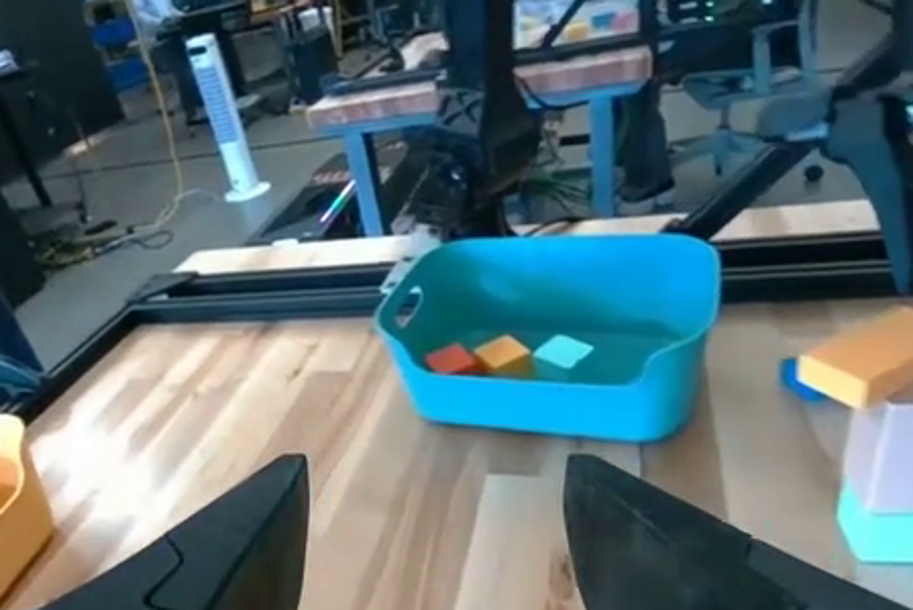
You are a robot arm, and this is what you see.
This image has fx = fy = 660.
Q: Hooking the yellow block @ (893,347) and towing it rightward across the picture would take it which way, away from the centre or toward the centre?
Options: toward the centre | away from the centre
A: away from the centre
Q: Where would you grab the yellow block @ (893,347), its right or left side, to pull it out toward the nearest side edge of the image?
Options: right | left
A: right
